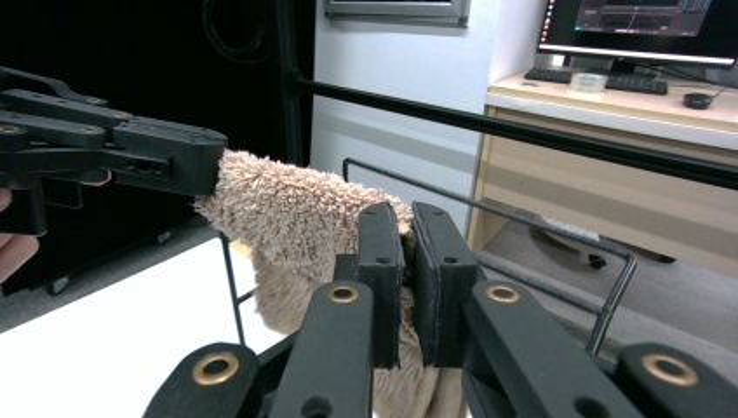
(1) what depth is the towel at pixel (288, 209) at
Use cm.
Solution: Looks like 15.3 cm.
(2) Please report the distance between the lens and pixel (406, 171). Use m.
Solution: It's roughly 1.588 m from the lens.
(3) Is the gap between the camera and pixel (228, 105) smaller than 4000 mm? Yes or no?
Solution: Yes.
